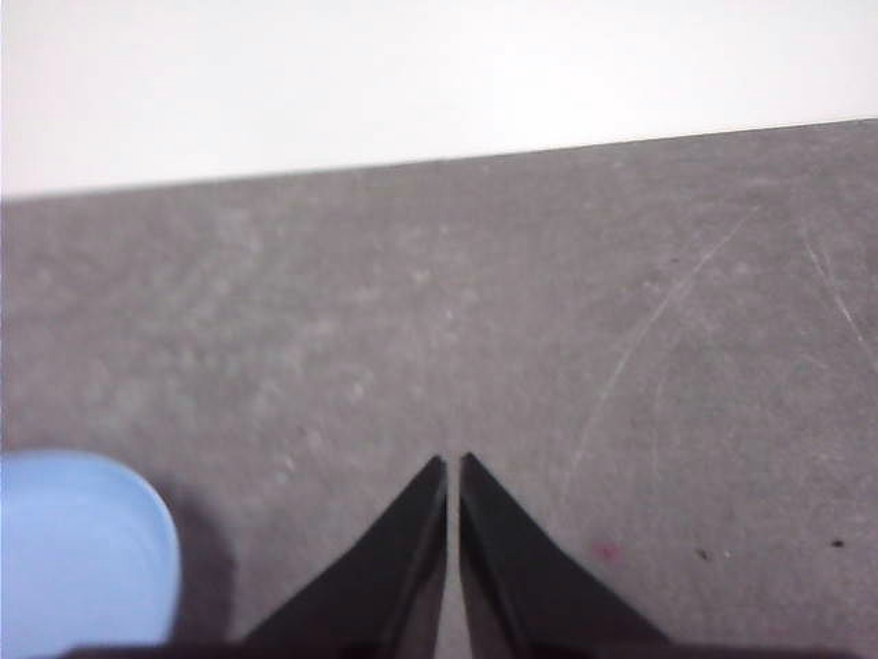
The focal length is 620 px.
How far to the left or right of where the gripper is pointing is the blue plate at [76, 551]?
170 mm left

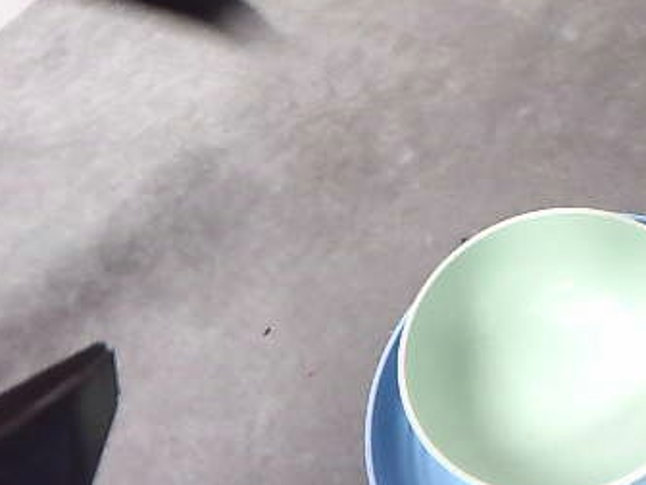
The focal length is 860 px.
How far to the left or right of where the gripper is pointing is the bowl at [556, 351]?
58 mm right

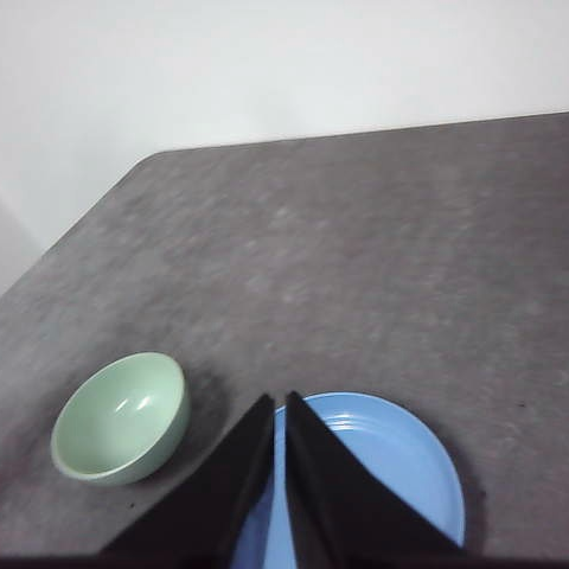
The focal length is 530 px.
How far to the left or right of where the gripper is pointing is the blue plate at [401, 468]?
97 mm right

